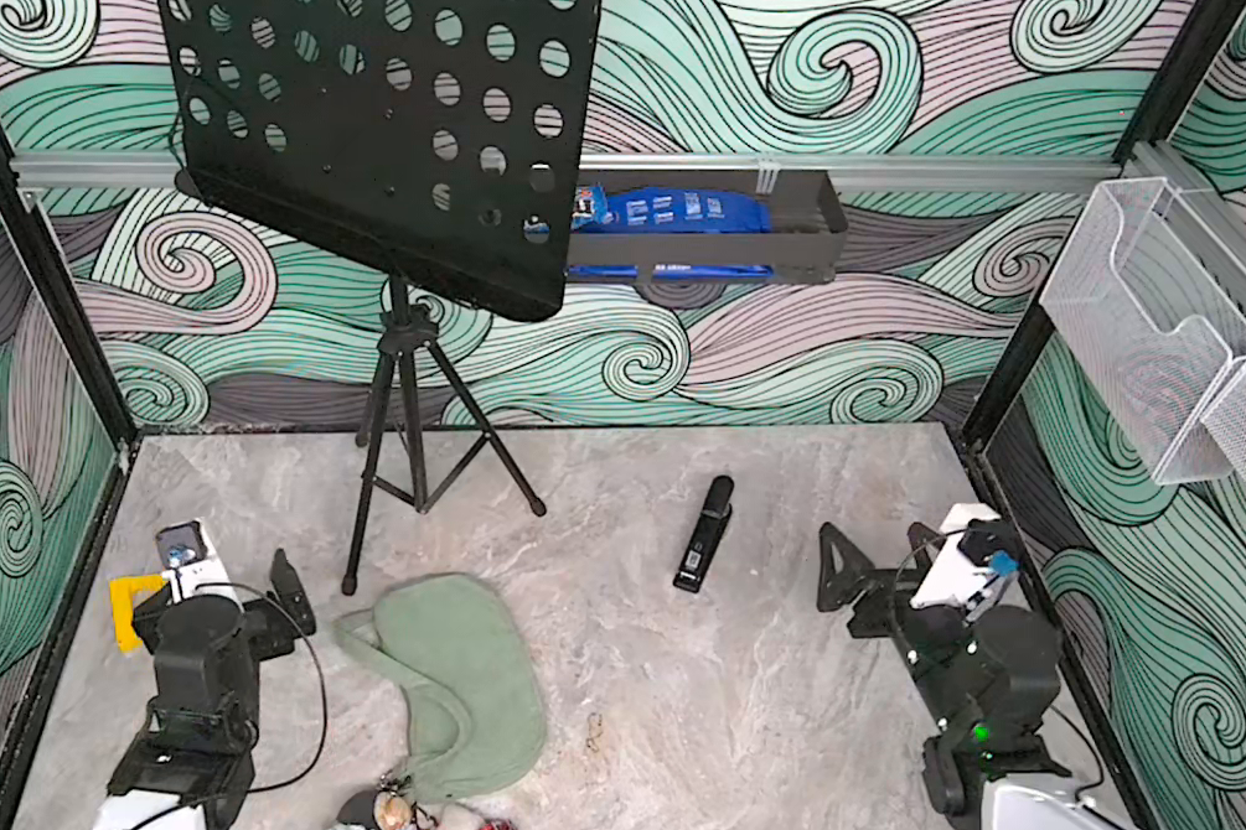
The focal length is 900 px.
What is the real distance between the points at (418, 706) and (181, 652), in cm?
37.6
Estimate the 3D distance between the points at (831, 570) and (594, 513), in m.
0.39
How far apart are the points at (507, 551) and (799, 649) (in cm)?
35.8
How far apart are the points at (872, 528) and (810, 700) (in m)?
0.27
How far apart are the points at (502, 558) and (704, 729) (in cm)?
31.1
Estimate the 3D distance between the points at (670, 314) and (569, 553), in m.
0.33
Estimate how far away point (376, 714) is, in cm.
96.1
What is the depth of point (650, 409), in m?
1.22
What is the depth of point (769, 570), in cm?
108.6
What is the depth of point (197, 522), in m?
0.72
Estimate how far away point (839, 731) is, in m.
0.95
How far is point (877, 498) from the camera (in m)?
1.16
